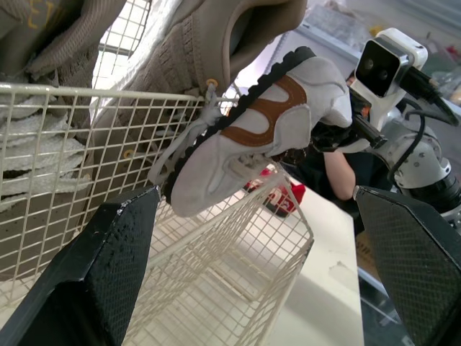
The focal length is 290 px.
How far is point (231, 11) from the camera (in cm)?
17.0
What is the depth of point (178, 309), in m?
0.282
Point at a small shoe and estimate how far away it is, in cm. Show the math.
Location: (272, 120)
Edges: (168, 178), (341, 76)
Size in pixels = √((341 - 168)² + (178 - 76)²) = 201 px
Real size ≈ 14.2 cm
Depth = focal length × real size / size in pixels = 290 × 14.2 / 201 = 20.5 cm
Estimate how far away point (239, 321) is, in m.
0.305
